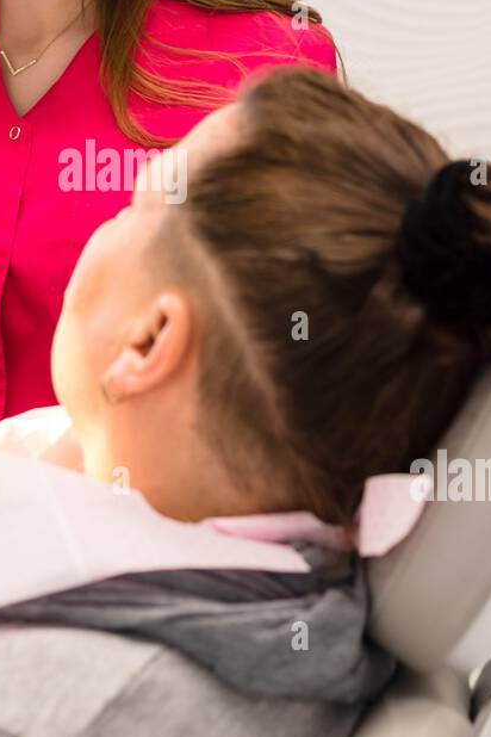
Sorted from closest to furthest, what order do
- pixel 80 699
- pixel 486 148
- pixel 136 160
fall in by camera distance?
pixel 80 699 < pixel 136 160 < pixel 486 148

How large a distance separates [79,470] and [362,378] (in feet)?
0.98

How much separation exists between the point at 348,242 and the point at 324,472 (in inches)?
6.0

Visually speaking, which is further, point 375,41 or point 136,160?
point 375,41

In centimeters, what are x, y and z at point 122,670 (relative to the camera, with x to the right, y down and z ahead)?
(-7, 17, 93)

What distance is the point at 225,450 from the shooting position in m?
1.05

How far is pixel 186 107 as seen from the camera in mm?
1540

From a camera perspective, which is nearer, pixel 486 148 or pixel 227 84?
pixel 227 84

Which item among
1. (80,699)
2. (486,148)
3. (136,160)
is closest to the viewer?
(80,699)

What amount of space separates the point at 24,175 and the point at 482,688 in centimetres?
70

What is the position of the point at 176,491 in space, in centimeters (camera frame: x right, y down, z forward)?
(-5, 8, 107)

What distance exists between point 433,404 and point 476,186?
136 mm

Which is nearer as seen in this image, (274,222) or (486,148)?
(274,222)

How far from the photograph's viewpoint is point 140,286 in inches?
41.5

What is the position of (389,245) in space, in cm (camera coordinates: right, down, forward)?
(9, -7, 97)

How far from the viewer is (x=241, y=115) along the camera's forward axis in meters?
1.04

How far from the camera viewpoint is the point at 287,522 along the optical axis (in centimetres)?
104

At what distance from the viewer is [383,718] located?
1.01 m

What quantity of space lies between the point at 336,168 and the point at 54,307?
0.59 meters

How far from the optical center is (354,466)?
1.01m

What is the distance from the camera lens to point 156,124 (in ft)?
5.07

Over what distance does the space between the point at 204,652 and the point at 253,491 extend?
13 centimetres

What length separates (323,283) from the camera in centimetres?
97
